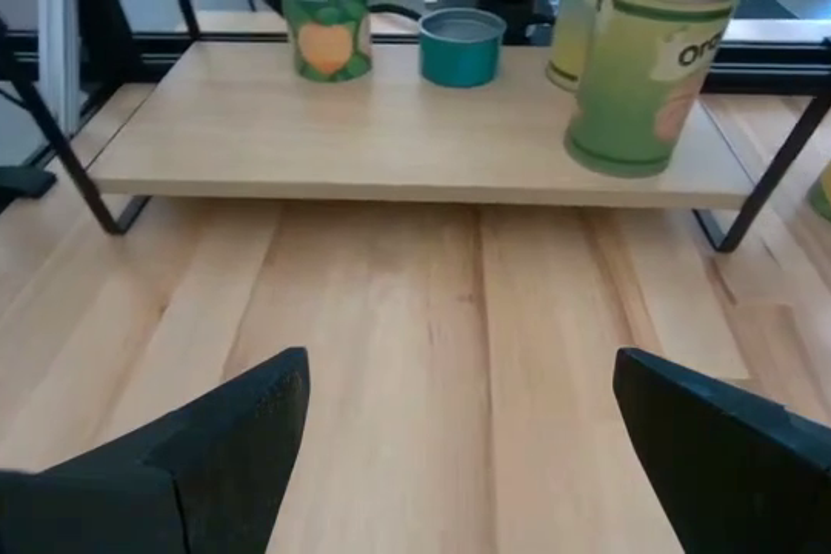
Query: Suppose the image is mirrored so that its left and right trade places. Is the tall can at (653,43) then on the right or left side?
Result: Left
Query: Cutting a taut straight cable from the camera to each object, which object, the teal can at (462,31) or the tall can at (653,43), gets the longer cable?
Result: The teal can
